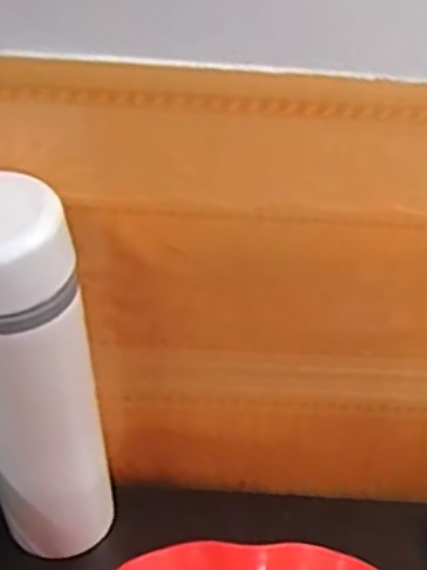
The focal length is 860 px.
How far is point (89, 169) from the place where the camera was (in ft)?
1.213

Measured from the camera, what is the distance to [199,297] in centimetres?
42.0

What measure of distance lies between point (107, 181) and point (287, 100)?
0.083m

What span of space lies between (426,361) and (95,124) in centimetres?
19.9

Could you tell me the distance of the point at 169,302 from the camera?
42.4cm

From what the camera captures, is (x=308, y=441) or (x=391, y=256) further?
(x=308, y=441)

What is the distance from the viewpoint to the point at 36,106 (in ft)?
1.145

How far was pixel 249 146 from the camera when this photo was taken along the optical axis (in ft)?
1.186

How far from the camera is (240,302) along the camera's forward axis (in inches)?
16.55

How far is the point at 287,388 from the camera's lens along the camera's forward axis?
1.466 ft

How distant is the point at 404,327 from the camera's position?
0.414 metres

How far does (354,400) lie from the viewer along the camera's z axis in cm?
45.4

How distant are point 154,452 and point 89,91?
0.721 ft

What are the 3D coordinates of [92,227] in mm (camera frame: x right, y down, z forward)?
(-52, -24, 388)

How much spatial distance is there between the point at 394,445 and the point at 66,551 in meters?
0.192

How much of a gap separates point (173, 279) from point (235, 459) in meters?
0.129

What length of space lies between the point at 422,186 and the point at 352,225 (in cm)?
3.5

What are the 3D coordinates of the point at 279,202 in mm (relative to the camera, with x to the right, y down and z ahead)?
(29, -35, 380)

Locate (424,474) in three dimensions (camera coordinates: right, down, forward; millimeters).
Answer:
(126, 112, 492)
